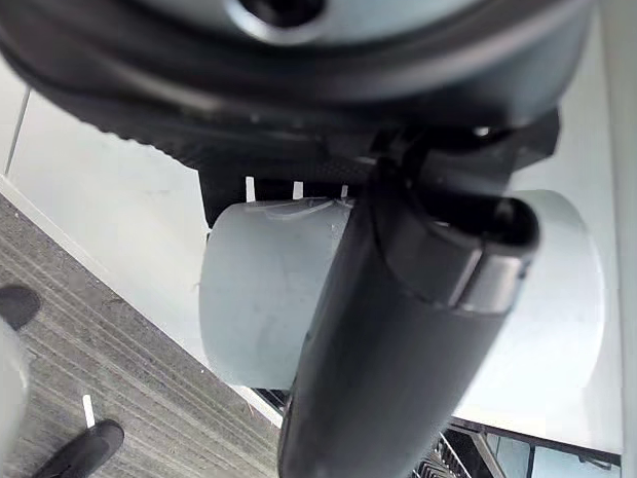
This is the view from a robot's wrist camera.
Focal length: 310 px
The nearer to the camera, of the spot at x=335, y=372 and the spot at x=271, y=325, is the spot at x=335, y=372.
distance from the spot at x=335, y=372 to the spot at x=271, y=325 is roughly 1.4 inches
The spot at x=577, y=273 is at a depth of 3.3 inches.
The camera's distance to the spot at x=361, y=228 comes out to 2.4 inches.
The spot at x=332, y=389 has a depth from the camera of 2.6 inches.
